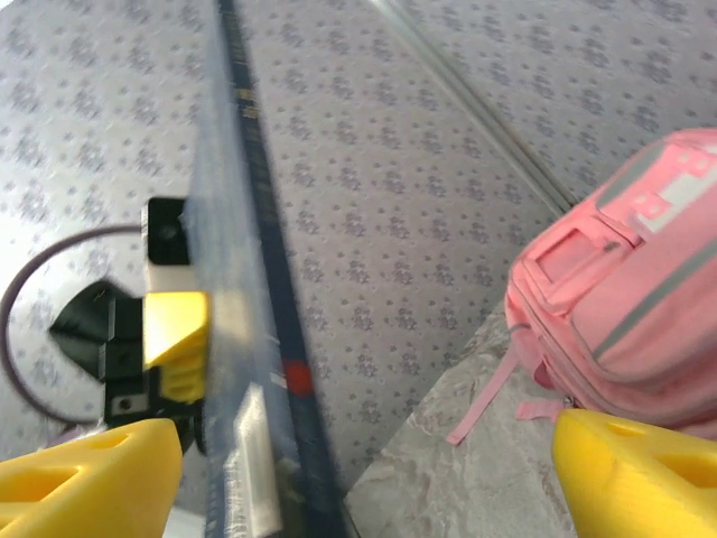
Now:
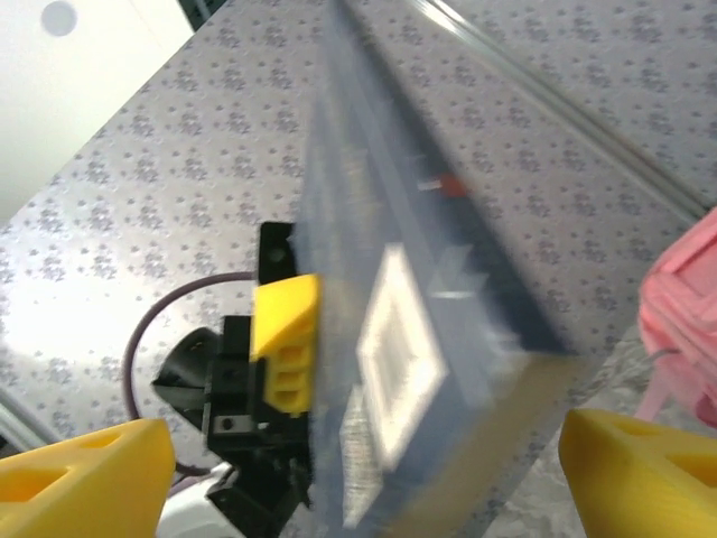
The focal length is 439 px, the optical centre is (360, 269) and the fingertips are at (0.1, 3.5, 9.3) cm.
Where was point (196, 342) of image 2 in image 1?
[96, 295]
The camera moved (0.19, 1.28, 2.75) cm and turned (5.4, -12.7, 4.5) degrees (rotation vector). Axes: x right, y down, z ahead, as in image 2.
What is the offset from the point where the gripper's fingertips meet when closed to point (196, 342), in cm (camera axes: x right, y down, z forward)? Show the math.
Same point in image 1: (96, 295)
Lens distortion: too large to triangulate
Depth by eye ≈ 30.6 cm
Right of the camera = (x - centre x) * depth / focal length = (196 - 360) * 30.6 / 439 = -11.4 cm
Down from the camera = (y - centre y) * depth / focal length = (342 - 269) * 30.6 / 439 = 5.1 cm
Offset = (right, down, depth) - fingertips = (-11.4, 5.1, 30.6) - (0.1, 3.5, 9.3) = (-11.5, 1.6, 21.3) cm
Between the fingers? no
